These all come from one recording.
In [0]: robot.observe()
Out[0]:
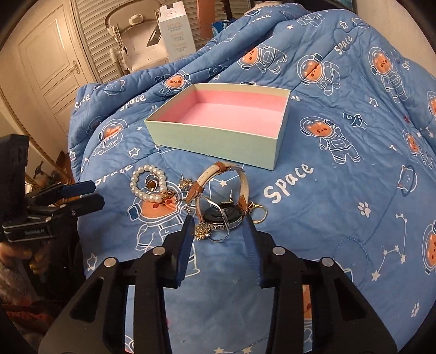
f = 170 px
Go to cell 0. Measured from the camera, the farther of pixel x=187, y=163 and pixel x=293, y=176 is pixel x=187, y=163.
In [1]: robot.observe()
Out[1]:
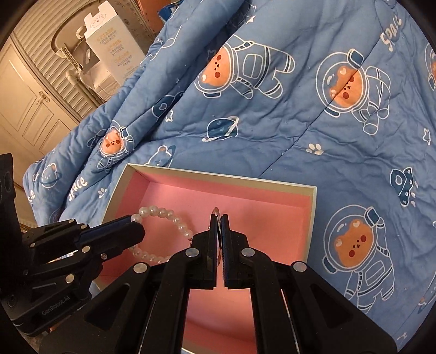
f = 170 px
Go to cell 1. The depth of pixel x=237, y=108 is 19.0 cm.
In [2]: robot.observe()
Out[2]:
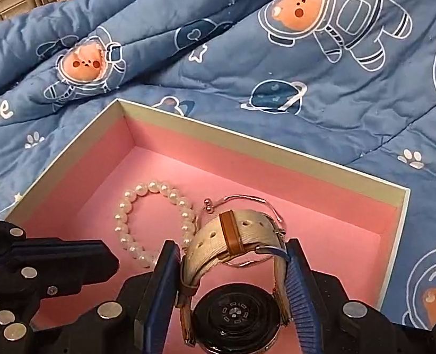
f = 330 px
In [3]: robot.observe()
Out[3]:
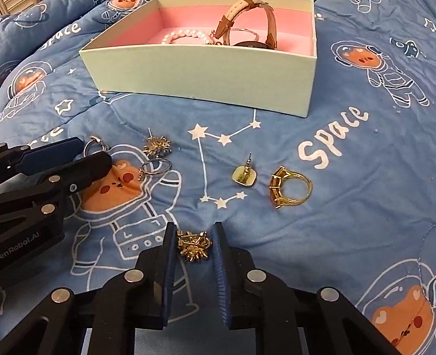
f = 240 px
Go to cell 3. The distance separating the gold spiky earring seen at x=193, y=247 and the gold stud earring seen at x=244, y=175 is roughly 5.2 cm.
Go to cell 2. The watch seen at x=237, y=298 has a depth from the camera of 13.4 cm.
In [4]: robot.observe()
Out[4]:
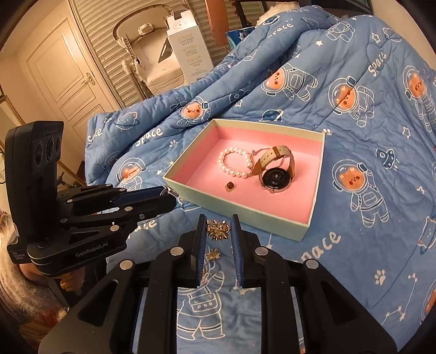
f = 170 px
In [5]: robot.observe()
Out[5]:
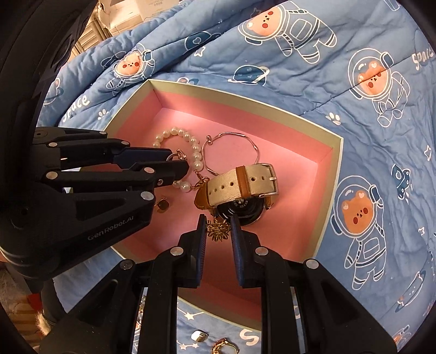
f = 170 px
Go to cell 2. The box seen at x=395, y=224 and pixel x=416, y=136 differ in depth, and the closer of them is the box seen at x=395, y=224.
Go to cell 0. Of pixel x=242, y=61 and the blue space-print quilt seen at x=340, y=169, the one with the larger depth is pixel x=242, y=61.
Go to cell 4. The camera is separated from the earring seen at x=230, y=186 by 24.6 cm.
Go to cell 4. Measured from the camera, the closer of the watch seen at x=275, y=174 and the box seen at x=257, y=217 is the box.
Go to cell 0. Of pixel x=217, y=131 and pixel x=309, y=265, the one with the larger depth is pixel x=217, y=131.
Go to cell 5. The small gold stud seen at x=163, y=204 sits 14.5 cm from the camera.
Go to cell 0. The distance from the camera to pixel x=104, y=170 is 24.0 cm.
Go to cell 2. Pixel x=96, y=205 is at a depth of 22.3 cm.
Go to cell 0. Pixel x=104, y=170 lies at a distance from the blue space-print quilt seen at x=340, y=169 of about 36.2 cm.
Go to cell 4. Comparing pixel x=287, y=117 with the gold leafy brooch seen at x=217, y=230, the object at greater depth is pixel x=287, y=117.
